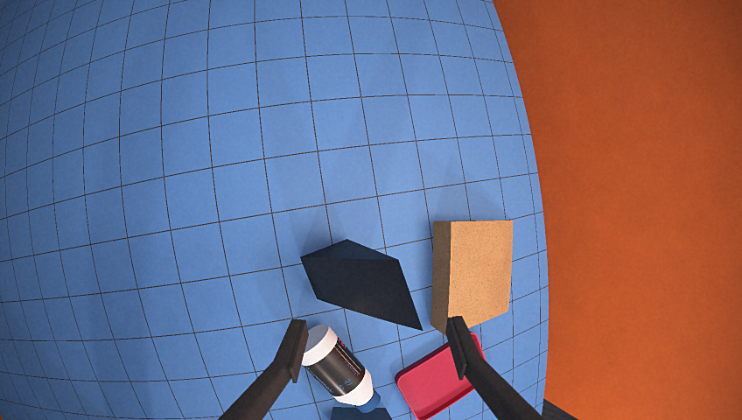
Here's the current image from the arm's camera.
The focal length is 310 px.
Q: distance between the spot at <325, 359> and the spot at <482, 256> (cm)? 21.1 centimetres
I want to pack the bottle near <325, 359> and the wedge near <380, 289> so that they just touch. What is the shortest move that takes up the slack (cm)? 2.5 centimetres
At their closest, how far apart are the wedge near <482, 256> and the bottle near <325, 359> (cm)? 9.2 centimetres
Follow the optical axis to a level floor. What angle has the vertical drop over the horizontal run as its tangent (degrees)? 75 degrees
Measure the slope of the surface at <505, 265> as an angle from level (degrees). 19 degrees
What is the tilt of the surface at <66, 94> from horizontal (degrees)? 0 degrees
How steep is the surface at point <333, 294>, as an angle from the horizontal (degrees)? 71 degrees
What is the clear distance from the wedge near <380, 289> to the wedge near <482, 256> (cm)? 8.5 centimetres
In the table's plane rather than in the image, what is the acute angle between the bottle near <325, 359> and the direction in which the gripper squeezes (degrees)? 56 degrees
